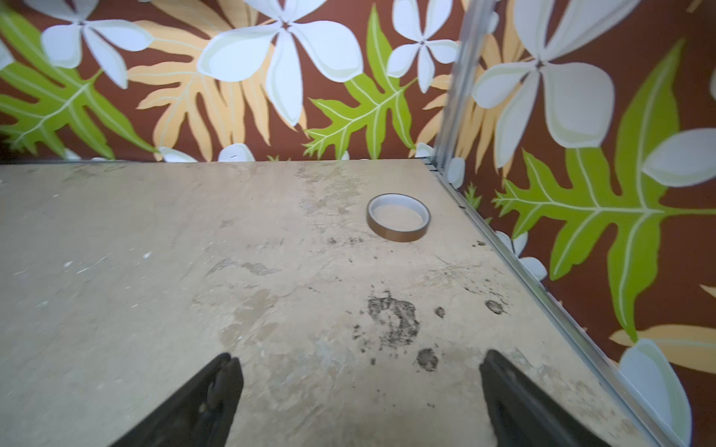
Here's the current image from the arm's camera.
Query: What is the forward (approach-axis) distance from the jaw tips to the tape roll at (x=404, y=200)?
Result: Approx. 11.3 inches.
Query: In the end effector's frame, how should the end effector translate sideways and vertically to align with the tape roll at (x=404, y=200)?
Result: You'd move 2.7 inches to the right and 2.0 inches down.
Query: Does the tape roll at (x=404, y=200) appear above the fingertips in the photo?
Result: Yes.
